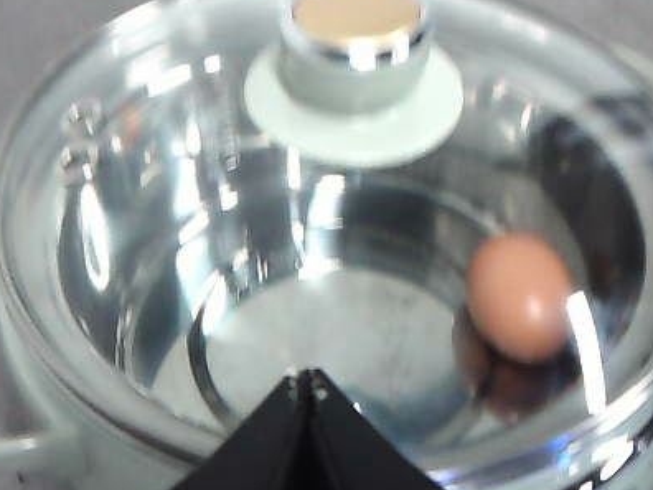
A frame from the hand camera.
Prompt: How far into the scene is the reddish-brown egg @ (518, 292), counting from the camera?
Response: 29.4 cm

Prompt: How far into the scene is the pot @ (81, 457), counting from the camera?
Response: 22.5 cm

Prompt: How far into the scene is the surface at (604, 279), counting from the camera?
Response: 26.6 cm

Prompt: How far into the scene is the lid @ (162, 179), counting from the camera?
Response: 30.5 cm

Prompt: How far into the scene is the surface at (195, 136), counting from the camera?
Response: 30.9 cm

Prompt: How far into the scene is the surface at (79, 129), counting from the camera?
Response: 27.9 cm

